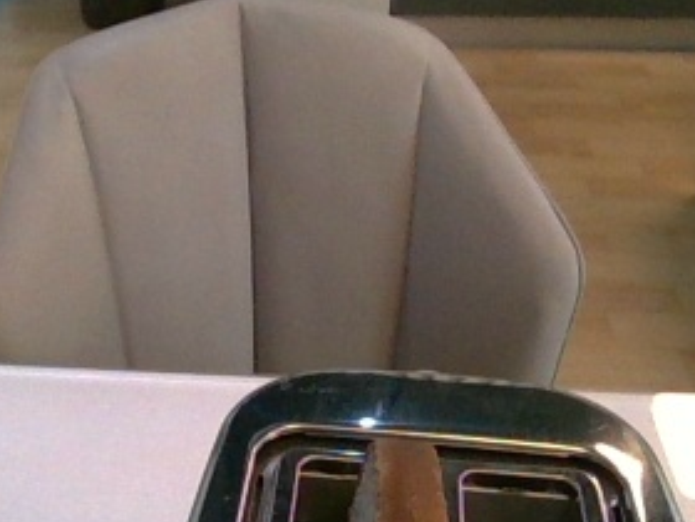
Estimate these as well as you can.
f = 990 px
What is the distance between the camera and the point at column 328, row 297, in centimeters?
90 centimeters
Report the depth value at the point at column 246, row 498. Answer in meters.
0.32 meters
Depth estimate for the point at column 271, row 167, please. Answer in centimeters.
87 centimeters
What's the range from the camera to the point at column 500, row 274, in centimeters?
85 centimeters
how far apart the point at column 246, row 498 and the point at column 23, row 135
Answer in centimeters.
57 centimeters
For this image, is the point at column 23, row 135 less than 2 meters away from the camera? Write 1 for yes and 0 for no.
1
